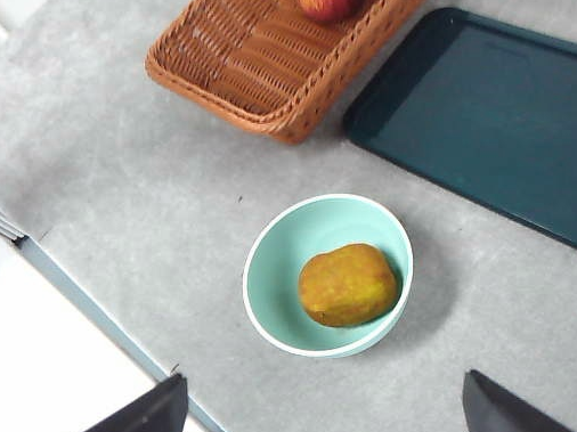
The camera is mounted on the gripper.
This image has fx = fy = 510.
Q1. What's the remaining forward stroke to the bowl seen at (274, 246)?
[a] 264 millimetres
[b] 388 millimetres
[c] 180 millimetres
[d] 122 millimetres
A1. [a] 264 millimetres

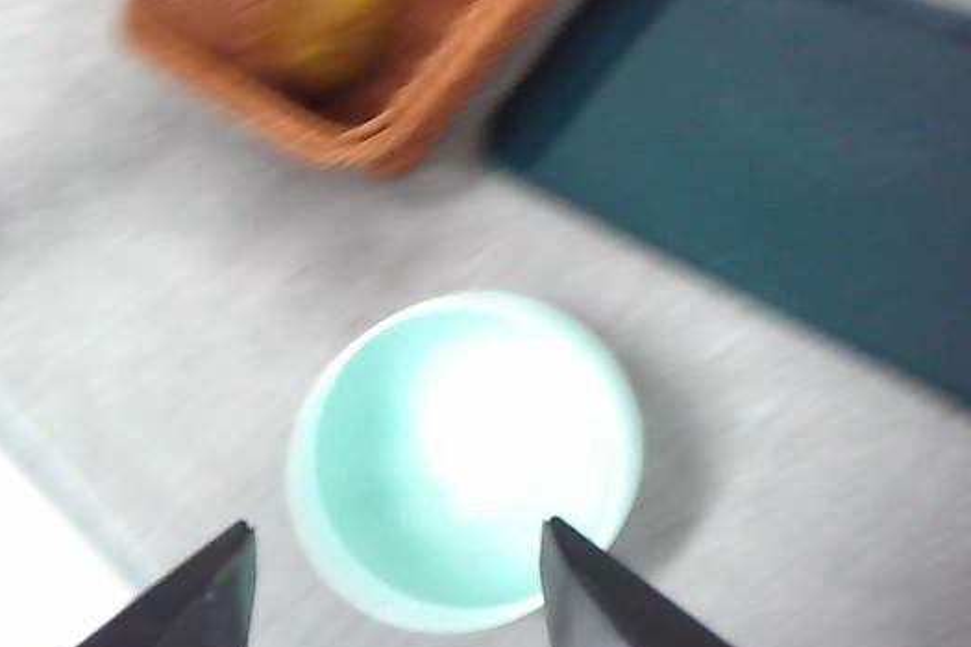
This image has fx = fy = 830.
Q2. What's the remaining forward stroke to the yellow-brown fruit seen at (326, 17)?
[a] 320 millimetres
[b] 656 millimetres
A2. [a] 320 millimetres

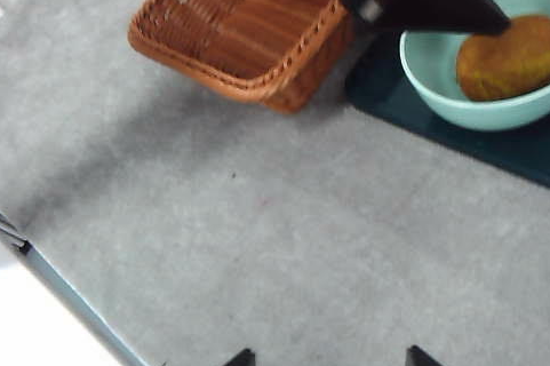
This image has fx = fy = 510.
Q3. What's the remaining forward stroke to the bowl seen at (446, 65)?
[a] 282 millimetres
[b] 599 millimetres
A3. [a] 282 millimetres

